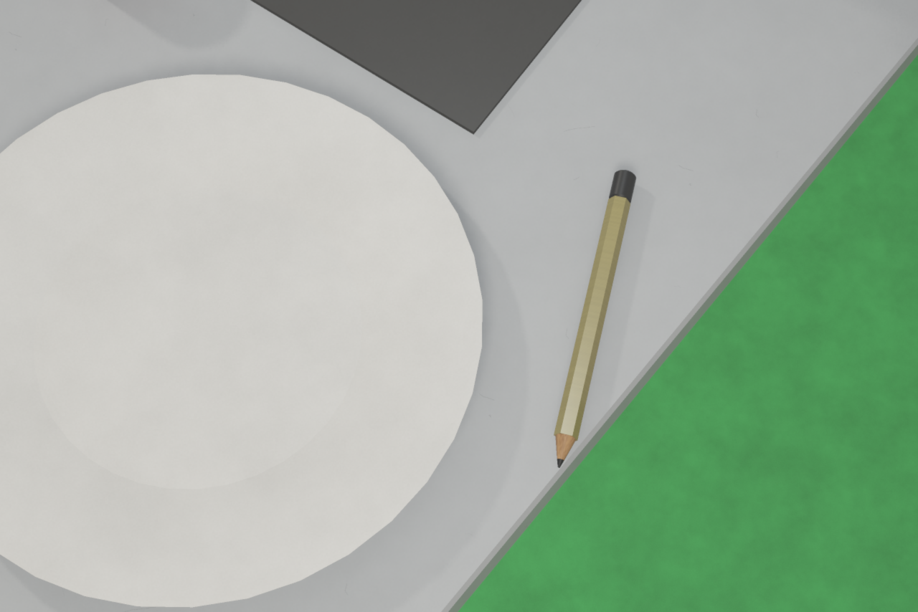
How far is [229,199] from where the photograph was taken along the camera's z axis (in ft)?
2.204

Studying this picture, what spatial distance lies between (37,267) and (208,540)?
6.14 inches

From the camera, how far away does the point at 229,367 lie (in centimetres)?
63.7

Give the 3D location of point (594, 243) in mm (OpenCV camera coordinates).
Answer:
(63, -29, 668)

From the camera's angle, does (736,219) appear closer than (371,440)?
No

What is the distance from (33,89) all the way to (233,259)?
0.141 meters

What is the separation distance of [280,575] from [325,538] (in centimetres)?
2.4

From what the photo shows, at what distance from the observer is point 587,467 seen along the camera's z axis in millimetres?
1574

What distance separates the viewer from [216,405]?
63.0 centimetres

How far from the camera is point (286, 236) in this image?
2.179 ft

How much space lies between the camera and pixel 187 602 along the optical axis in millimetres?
579

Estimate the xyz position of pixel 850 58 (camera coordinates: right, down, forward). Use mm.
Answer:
(194, -123, 711)

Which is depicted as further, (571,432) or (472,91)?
(472,91)

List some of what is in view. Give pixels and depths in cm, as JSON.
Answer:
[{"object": "pencil", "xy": [593, 314], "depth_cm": 64.2}]

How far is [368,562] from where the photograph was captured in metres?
0.605

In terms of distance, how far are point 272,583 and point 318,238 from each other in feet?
0.543

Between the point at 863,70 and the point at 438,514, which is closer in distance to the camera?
the point at 438,514

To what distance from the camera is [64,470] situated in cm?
61.4
